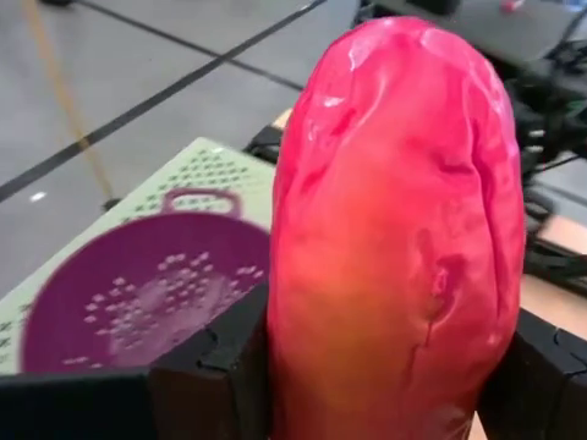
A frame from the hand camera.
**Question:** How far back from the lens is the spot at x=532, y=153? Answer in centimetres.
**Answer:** About 40.8 cm

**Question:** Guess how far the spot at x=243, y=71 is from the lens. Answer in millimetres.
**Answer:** About 2483 mm

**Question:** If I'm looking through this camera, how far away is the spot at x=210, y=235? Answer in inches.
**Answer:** About 10.6 in

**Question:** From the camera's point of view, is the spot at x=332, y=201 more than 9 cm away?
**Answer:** No

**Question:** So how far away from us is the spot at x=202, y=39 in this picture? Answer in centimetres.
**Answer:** About 267.7 cm

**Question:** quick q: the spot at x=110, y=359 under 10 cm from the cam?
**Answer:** No

